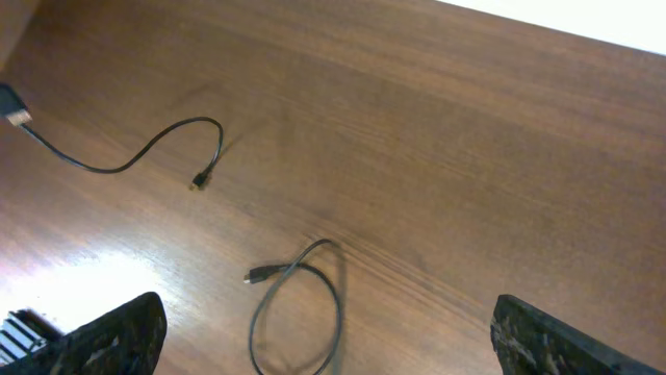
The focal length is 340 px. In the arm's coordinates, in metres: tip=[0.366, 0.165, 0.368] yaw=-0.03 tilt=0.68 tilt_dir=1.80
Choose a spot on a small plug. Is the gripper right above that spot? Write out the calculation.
Small plug: at (262, 272)
Spot straight below the gripper: (388, 275)
Gap right in the image ≈ -0.182 m
Gap up in the image ≈ 0.002 m
Image right, in the arm's axes = (cos(yaw), sin(yaw)) = (cos(-0.03), sin(-0.03)) = (1.000, -0.030)
Image up, in the arm's axes = (-sin(yaw), cos(yaw)) = (0.030, 1.000)
Move = gap right * image right + gap up * image up = -0.182 * (1.000, -0.030) + 0.002 * (0.030, 1.000) = (-0.182, 0.007) m
New position = tip + move = (0.366, 0.165) + (-0.182, 0.007) = (0.184, 0.172) m
Distance to move = sqrt((-0.182)^2 + 0.007^2) = 0.182 m
Lined up (within 0.02 m)? 0.182 >= 0.02, so no
